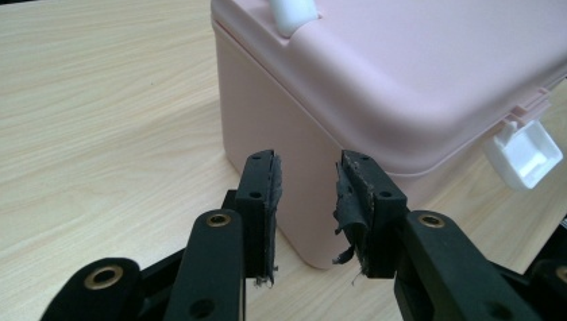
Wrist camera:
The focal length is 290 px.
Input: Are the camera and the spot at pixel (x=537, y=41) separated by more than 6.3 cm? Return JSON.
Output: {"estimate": true}
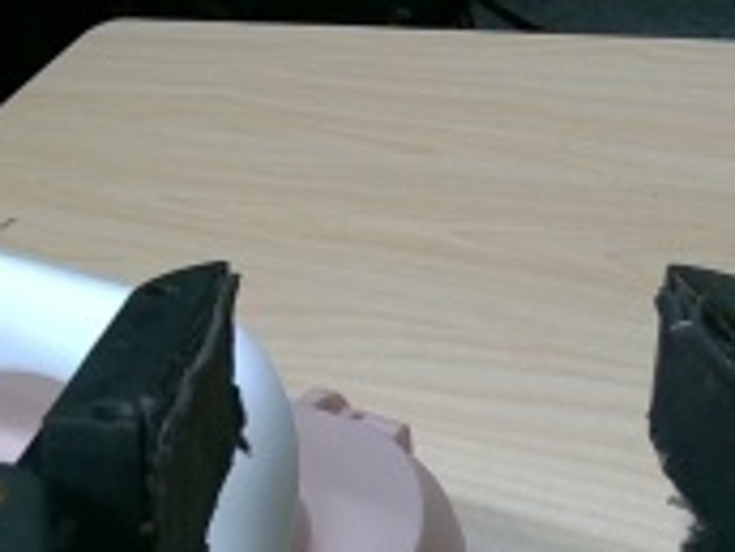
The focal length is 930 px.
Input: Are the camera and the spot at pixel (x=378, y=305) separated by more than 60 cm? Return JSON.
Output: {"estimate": false}
